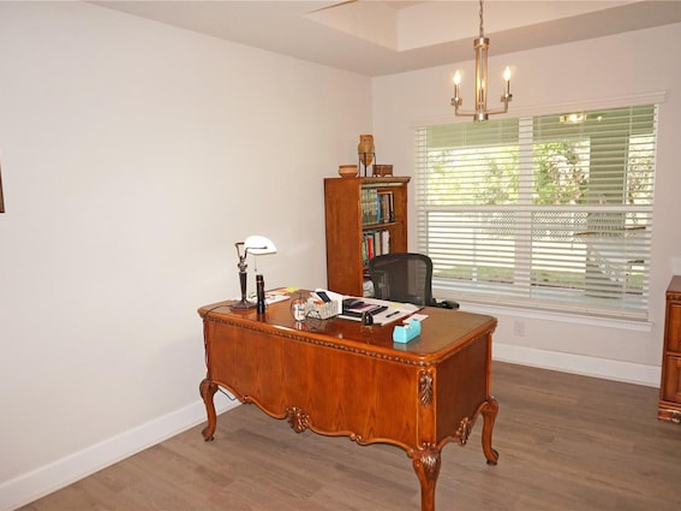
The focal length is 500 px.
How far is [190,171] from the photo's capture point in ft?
10.6

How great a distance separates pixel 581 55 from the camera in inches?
149

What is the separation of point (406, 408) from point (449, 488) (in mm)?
681

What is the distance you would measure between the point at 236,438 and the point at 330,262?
1722mm

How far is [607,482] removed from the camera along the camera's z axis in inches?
101

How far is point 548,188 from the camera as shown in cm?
406

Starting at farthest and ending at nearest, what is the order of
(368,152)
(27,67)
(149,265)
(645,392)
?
1. (368,152)
2. (645,392)
3. (149,265)
4. (27,67)

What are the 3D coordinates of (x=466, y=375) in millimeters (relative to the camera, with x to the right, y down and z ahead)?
(607, 578, 2431)

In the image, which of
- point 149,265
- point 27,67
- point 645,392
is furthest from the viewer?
point 645,392

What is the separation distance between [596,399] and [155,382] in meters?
2.97

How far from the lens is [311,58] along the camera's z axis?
3954mm

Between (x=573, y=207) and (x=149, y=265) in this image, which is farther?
(x=573, y=207)

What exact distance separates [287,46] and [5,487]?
3122 millimetres

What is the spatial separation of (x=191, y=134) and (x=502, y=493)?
8.94ft

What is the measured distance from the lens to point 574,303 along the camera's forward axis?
13.4 feet

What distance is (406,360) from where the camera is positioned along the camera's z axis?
2.15 m

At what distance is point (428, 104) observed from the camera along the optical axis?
4528 millimetres

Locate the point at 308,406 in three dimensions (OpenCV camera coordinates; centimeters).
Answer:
(-17, 78, 259)

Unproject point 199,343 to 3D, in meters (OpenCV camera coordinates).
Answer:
(-0.95, 0.59, 3.41)

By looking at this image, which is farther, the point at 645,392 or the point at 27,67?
the point at 645,392

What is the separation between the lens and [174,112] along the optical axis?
312cm

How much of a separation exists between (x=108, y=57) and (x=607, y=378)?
407cm
